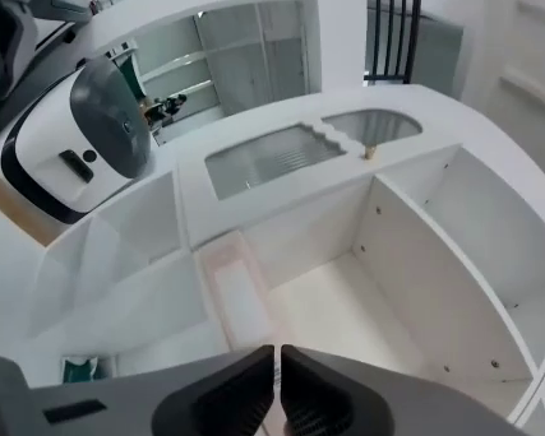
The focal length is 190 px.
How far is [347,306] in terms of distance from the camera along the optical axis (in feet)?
1.204

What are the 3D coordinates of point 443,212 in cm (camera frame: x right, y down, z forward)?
(48.5, -3.8, 44.6)

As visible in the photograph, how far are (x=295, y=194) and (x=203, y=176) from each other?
180mm

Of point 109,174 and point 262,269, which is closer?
point 262,269

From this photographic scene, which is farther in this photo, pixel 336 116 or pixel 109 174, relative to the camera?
pixel 109 174

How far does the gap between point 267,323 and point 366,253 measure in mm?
317

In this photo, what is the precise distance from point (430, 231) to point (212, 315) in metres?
0.304

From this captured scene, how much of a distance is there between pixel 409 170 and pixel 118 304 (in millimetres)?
576

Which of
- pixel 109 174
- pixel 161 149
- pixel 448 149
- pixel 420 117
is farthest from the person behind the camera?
pixel 161 149

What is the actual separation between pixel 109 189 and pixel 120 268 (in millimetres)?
514

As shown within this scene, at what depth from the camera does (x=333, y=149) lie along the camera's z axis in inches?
13.85

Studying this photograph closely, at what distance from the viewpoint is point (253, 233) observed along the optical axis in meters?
0.278

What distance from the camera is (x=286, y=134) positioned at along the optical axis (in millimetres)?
416

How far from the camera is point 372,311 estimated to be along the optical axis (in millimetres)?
349

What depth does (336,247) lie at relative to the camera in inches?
16.23

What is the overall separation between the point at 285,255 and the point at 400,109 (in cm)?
51.3

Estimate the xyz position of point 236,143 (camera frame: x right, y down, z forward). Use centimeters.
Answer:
(-7.7, -16.3, 41.6)

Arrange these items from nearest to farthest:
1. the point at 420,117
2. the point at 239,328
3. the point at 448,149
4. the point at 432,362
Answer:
the point at 239,328, the point at 432,362, the point at 448,149, the point at 420,117

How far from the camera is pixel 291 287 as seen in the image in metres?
0.418

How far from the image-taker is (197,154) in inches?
16.39

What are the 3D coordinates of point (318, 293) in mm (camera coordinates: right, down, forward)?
(103, 167, 398)

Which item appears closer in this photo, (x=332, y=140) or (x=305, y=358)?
(x=305, y=358)

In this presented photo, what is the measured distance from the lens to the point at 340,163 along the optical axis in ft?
1.014
